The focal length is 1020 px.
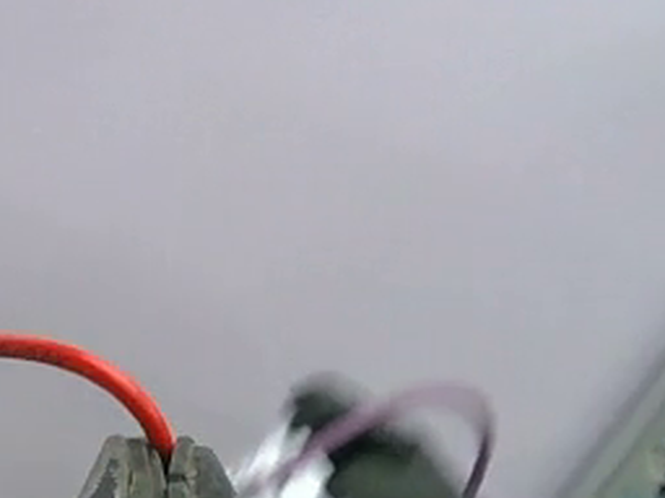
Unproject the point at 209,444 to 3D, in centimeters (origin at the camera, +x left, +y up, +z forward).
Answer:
(10.3, -16.4, 83.7)

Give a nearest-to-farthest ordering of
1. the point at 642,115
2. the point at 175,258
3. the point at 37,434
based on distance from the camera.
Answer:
the point at 642,115, the point at 175,258, the point at 37,434

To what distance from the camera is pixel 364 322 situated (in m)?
0.796

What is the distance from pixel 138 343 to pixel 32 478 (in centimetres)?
17.5

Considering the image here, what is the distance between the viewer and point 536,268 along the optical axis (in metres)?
0.775

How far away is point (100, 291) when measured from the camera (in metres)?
0.796

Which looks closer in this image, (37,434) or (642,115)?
(642,115)

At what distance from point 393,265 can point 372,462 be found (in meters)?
0.278

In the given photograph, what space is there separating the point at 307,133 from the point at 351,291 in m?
0.126

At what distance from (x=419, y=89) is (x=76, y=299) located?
0.309m

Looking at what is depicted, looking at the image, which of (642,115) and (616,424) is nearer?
(642,115)

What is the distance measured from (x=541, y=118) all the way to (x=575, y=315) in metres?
0.151

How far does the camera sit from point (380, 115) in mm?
742

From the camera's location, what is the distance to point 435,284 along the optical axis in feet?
2.568

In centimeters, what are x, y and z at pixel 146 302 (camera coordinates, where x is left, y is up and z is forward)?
(14.7, -4.2, 79.8)

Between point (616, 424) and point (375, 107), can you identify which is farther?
point (616, 424)

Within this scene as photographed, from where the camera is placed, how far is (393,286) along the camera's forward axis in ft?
2.572

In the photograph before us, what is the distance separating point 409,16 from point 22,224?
328 mm

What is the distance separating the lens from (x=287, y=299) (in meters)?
0.792

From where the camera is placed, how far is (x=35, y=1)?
0.724 m

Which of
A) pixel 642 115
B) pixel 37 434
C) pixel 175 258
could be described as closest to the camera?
pixel 642 115

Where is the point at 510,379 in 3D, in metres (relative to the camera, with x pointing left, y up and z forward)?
(-0.135, -0.102, 0.806)

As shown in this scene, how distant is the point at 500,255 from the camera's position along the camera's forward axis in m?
0.773
